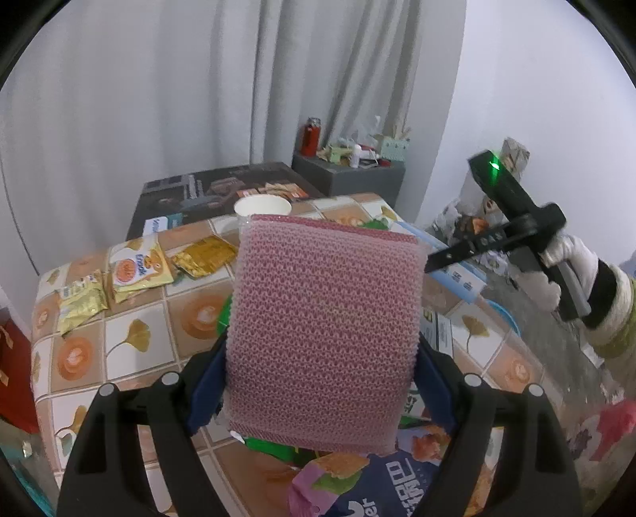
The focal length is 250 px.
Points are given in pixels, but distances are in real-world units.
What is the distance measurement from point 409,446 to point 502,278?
61.98 inches

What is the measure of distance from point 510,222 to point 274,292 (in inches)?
8.50

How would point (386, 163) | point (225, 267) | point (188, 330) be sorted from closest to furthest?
point (188, 330) < point (225, 267) < point (386, 163)

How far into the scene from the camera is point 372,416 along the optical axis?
0.276 feet

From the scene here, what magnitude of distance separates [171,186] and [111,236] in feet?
1.431

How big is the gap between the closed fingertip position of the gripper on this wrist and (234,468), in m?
0.149

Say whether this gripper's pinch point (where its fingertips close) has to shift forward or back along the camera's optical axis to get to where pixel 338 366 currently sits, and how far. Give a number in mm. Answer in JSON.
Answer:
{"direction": "back", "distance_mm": 45}

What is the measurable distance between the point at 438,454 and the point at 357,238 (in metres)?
0.181

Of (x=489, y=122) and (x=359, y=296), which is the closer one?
(x=359, y=296)

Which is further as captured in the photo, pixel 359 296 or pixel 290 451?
pixel 290 451

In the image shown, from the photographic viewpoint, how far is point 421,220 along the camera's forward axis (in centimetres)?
146.6

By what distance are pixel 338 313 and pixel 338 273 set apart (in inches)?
0.57

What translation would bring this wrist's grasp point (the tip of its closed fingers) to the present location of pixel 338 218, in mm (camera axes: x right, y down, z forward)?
(39, -131, 330)

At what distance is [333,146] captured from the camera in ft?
3.869

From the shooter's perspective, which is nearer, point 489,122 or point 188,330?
point 188,330

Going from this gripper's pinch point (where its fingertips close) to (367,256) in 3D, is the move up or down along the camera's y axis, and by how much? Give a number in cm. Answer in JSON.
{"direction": "up", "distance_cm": 3.9}

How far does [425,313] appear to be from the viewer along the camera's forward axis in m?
0.273

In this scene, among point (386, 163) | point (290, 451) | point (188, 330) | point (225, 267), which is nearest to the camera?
point (290, 451)

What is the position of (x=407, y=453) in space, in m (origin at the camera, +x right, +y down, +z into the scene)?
(0.066, 0.135, 0.133)

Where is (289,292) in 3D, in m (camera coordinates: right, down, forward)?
(-0.010, 0.008, 0.088)

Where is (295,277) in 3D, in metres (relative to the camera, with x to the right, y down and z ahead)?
(-0.008, 0.003, 0.088)

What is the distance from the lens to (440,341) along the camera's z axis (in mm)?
232

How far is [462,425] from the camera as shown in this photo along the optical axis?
50 mm

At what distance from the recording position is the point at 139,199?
557mm

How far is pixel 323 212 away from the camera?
46.6 cm

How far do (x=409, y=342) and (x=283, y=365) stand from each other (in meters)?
0.049

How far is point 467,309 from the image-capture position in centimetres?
32.8
